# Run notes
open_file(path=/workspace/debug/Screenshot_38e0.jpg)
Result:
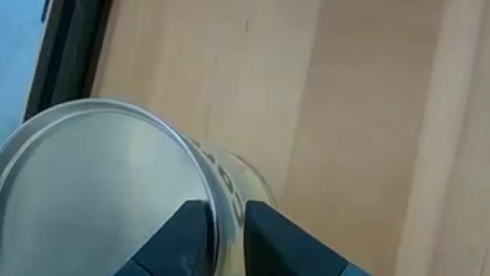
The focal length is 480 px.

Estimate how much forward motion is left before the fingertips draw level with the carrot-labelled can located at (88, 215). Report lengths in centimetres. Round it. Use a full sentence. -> The fingertips would draw even with the carrot-labelled can located at (88, 215) after a forward move of 1 cm.
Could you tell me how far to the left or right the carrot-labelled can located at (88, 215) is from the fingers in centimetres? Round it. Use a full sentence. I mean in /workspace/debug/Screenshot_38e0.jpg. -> Measured sideways from the fingers, the position of the carrot-labelled can located at (88, 215) is 3 cm to the left.
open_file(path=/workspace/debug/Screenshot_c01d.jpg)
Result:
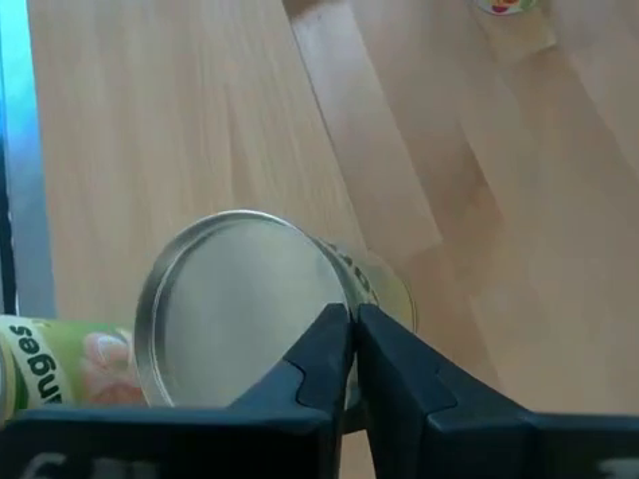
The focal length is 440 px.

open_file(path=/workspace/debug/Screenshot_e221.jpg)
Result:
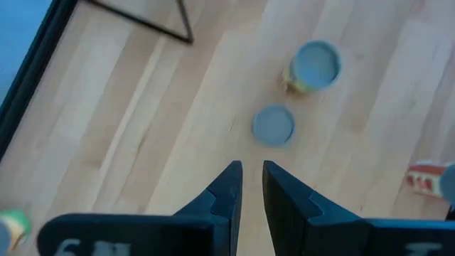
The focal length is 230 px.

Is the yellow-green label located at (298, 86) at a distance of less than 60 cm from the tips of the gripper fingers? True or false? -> True
